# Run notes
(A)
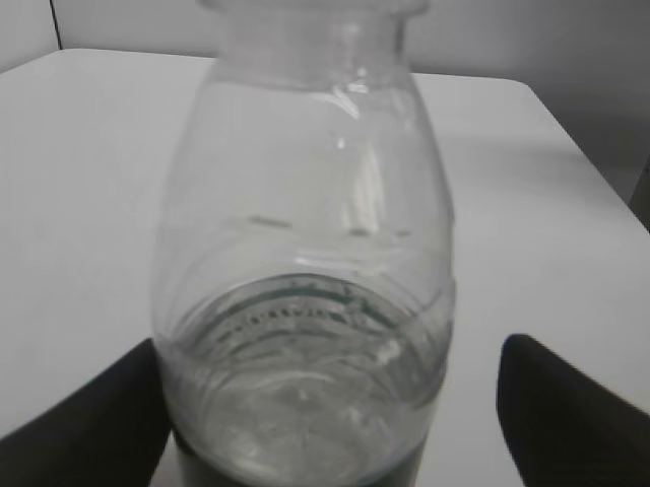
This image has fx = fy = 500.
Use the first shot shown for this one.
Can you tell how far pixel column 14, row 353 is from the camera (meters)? 0.198
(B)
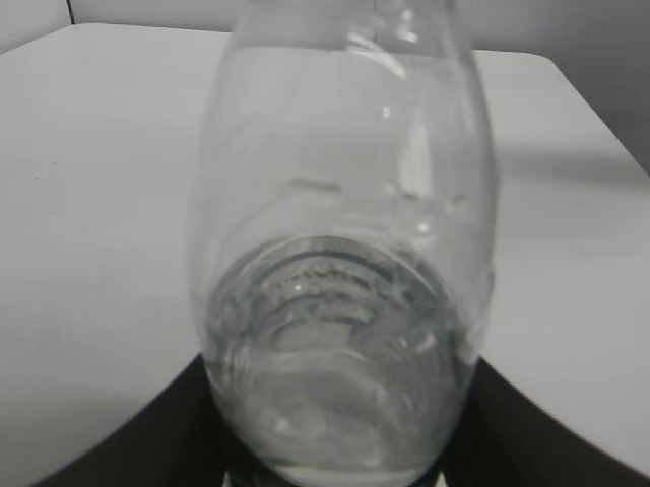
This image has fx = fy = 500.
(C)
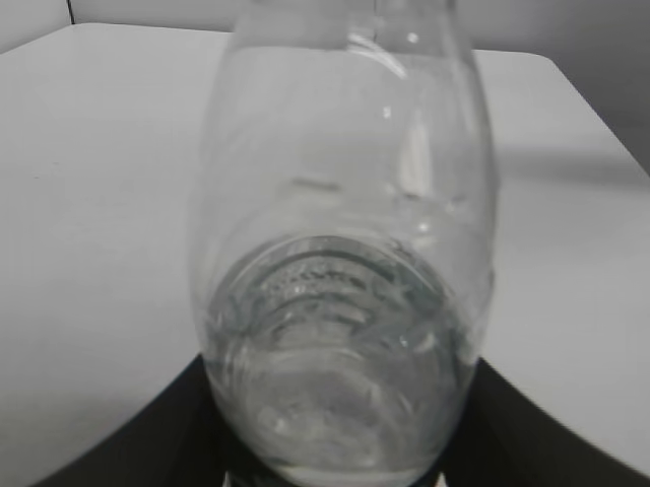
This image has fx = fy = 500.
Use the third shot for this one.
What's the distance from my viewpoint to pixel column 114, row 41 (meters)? 0.462
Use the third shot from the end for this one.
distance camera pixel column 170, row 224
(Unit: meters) 0.290
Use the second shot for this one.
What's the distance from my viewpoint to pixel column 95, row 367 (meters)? 0.188
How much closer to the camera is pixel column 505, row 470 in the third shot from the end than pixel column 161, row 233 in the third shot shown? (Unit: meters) 0.079
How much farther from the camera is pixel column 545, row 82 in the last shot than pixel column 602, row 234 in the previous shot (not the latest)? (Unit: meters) 0.210
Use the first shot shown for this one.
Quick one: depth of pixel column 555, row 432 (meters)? 0.093
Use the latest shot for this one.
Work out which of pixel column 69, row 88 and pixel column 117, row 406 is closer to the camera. pixel column 117, row 406
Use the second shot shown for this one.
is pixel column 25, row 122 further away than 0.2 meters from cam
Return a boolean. true
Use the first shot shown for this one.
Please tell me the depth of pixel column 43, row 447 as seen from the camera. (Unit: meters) 0.075
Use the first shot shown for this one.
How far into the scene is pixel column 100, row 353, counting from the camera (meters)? 0.205
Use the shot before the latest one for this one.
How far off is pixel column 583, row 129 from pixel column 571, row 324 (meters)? 0.255
